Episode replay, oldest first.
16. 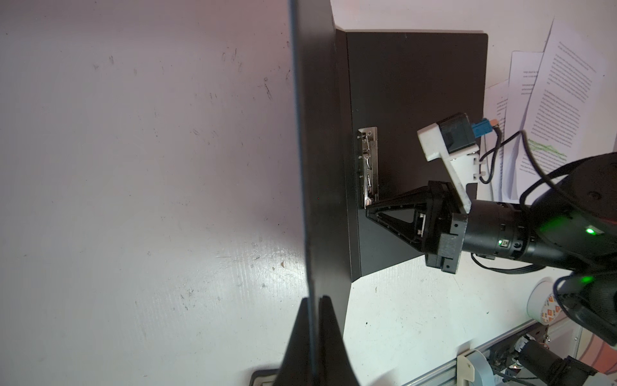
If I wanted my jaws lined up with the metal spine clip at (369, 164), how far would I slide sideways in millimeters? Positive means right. 82
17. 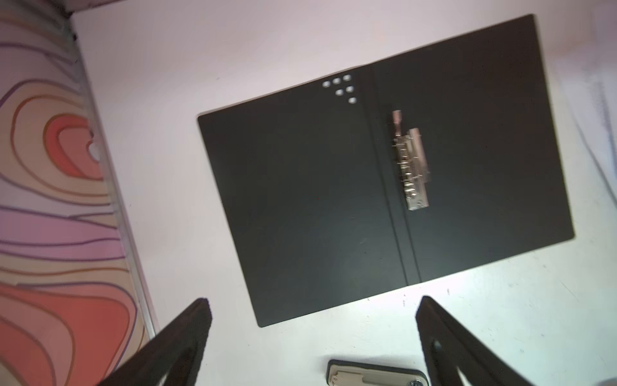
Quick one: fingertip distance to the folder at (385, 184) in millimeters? 253
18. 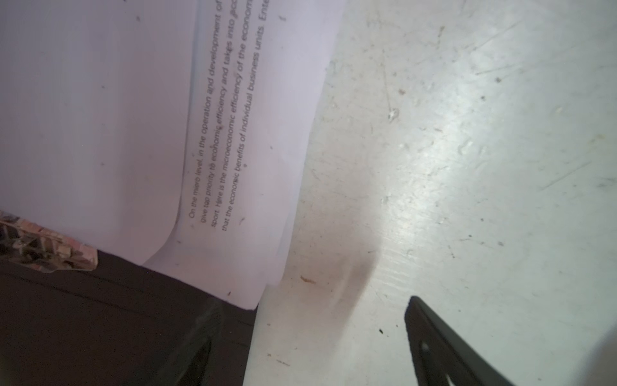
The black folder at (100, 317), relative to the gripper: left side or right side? left
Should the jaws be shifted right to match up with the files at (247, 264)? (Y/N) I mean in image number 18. N
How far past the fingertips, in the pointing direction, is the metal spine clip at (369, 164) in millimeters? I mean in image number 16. 209
